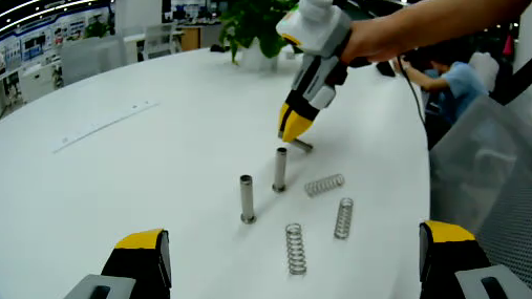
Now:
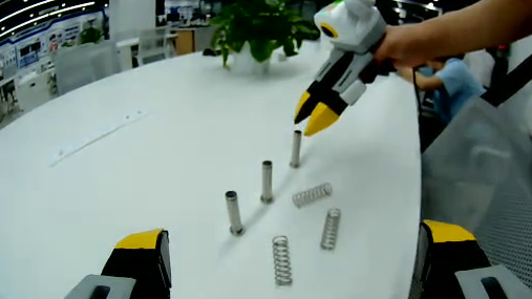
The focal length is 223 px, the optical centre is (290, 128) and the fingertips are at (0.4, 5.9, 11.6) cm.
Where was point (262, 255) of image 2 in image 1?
[275, 243]
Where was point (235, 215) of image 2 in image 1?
[248, 201]
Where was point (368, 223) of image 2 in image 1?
[379, 215]
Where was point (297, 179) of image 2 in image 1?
[309, 169]
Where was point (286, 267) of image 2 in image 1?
[300, 255]
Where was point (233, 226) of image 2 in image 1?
[245, 213]
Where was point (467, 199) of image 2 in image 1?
[470, 200]
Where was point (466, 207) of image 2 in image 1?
[469, 207]
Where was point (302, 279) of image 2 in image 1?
[315, 269]
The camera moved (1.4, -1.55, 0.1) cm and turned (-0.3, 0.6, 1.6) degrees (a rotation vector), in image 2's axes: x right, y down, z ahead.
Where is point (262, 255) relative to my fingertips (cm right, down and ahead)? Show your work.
In image 1: (275, 243)
Lens distortion: too large to triangulate
Depth ≈ 20.0 cm
Right of the camera ≈ -2.8 cm
Down from the camera ≈ 13.0 cm
From the fingertips = (right, down, depth) - fingertips = (-2.8, 13.0, 20.0) - (0.4, 5.9, 11.6) = (-3.2, 7.1, 8.4) cm
Between the fingers? no
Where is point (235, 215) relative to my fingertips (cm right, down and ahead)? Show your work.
In image 1: (248, 201)
Lens distortion: too large to triangulate
Depth ≈ 20.3 cm
Right of the camera ≈ -5.4 cm
Down from the camera ≈ 8.6 cm
From the fingertips = (right, down, depth) - fingertips = (-5.4, 8.6, 20.3) - (0.4, 5.9, 11.6) = (-5.8, 2.7, 8.7) cm
Between the fingers? no
